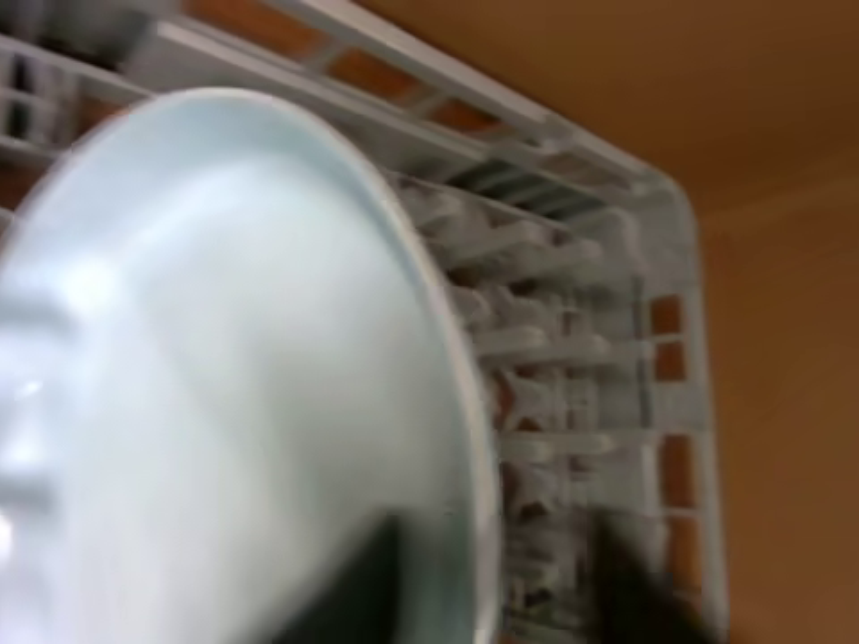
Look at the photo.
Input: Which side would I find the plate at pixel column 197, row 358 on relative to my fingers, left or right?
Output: Left
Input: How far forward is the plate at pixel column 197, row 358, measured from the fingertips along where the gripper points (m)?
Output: 0.069 metres
